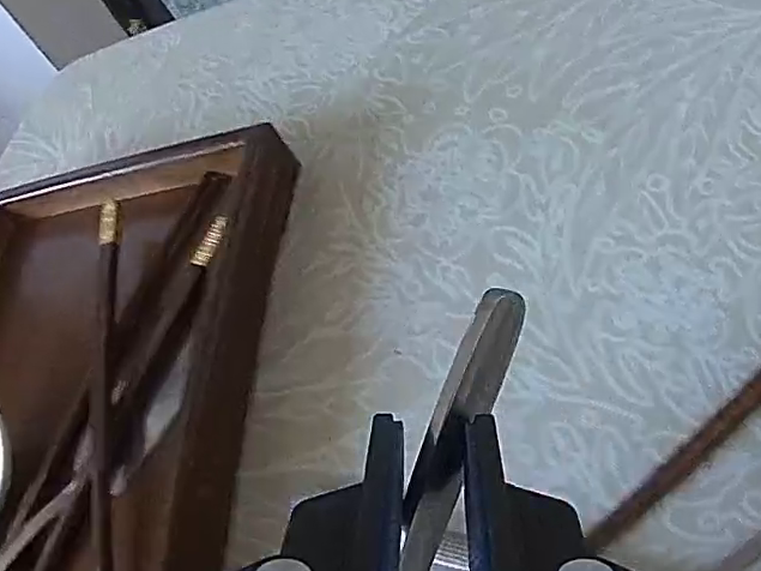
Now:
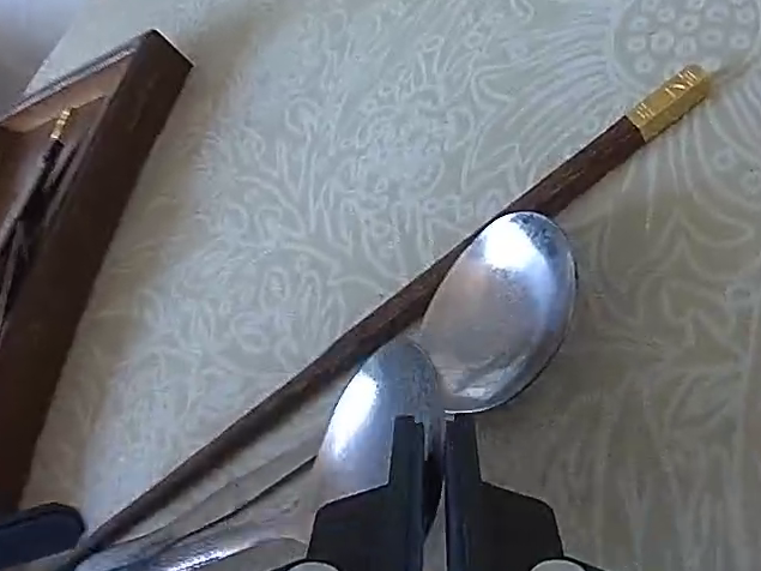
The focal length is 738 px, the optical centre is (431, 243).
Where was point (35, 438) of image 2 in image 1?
out of view
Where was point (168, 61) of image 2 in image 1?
[282, 160]
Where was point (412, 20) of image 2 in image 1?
[620, 153]
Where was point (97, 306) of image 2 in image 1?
[260, 459]
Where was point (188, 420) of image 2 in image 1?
out of view
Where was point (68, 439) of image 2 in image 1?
out of view
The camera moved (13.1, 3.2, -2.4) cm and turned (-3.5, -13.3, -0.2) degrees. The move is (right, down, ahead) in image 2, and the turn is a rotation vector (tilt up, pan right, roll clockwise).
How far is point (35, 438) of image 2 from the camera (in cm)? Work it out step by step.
Match in image 1: out of view, so can't triangulate
Depth ~ 24.6 cm
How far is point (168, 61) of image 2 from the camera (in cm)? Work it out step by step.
Match in image 1: (282, 160)
Lens distortion: too large to triangulate
Depth ~ 32.3 cm
